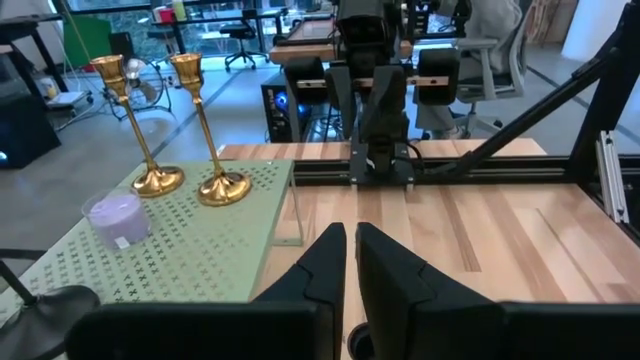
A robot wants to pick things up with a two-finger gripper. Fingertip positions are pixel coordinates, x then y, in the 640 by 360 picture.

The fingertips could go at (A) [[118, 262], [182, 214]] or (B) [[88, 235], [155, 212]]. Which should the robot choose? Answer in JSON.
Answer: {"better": "B", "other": "misses"}

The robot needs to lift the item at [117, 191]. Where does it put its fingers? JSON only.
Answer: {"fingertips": [[86, 240], [157, 207]]}

